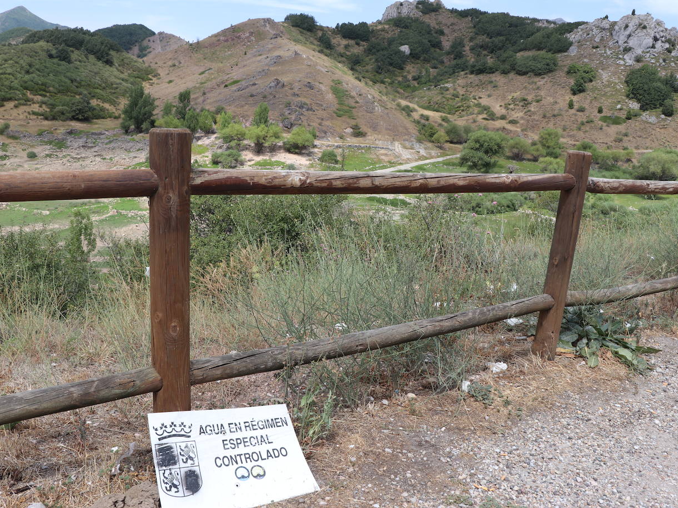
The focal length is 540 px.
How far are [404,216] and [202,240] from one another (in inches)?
115

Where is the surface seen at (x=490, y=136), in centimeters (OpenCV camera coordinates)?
(985, -764, 3470)

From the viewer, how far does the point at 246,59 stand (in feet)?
211

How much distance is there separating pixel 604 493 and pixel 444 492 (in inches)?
27.3

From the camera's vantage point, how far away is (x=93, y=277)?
24.9ft

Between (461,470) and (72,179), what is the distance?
6.51ft

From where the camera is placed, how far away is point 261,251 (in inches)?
180

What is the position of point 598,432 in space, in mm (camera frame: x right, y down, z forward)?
(1360, 936, 2796)

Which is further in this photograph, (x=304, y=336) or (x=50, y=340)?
(x=50, y=340)

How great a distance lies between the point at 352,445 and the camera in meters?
2.52

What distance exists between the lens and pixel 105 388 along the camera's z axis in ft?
6.68

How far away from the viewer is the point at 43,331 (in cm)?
392

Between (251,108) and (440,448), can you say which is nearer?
(440,448)

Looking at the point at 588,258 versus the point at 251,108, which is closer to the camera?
the point at 588,258

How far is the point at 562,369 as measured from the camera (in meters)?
3.46

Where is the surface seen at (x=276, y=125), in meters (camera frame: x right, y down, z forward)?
(-3.68, -7.54, 31.44)

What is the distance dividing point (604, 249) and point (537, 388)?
6.05 feet

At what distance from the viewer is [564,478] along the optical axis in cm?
237

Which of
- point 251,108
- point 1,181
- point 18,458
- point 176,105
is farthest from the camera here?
point 176,105

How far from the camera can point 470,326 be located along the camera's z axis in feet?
10.1

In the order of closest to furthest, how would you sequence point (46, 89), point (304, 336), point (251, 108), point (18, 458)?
point (18, 458), point (304, 336), point (251, 108), point (46, 89)

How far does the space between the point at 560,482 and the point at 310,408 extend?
1193 millimetres

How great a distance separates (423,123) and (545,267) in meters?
47.1
